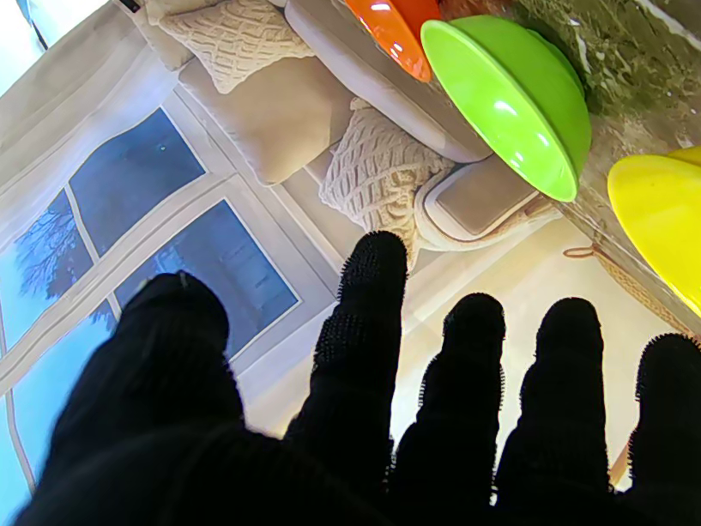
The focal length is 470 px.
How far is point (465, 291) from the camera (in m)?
0.576
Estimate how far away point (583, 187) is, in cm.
43.6
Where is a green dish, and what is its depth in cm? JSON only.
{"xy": [508, 78], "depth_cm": 24.5}
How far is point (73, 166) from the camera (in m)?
0.827
